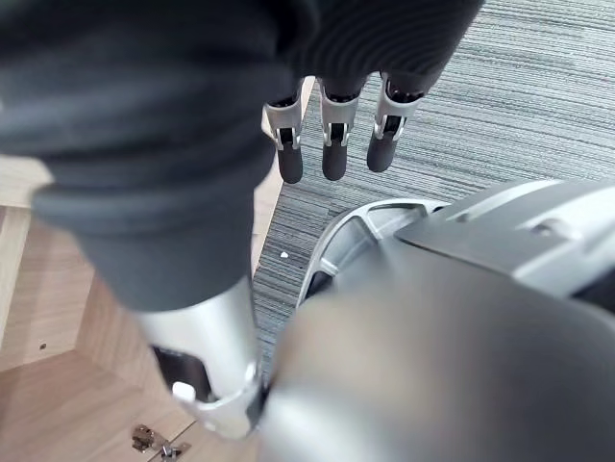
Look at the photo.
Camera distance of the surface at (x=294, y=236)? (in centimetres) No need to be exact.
about 65 cm
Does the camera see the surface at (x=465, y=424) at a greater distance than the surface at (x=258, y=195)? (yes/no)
no
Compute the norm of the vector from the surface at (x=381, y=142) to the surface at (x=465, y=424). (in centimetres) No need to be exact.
about 14 cm
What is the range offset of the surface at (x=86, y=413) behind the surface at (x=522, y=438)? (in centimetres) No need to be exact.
about 47 cm
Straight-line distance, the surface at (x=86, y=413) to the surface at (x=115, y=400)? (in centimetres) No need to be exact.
about 5 cm
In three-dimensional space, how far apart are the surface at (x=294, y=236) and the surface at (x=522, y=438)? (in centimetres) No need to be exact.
about 59 cm
